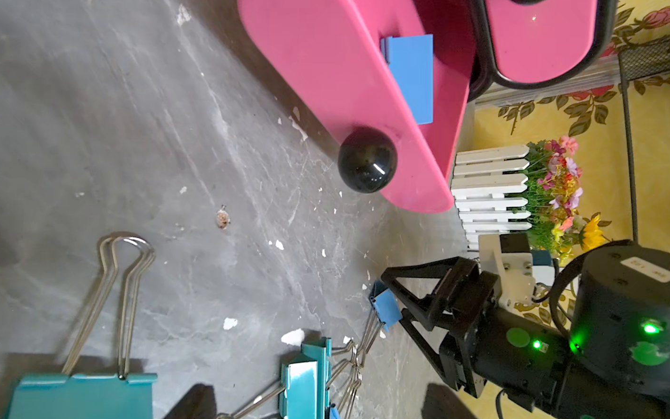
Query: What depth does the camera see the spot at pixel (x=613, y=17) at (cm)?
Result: 19.3 cm.
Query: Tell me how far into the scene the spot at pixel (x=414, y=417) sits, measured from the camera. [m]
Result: 0.437 m.
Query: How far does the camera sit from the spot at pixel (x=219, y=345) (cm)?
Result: 17.9 cm.
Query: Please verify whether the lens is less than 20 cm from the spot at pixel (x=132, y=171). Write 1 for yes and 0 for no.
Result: 1
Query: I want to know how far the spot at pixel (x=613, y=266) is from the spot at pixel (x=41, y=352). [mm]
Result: 290 mm.
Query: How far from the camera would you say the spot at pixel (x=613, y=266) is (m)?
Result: 0.197 m.
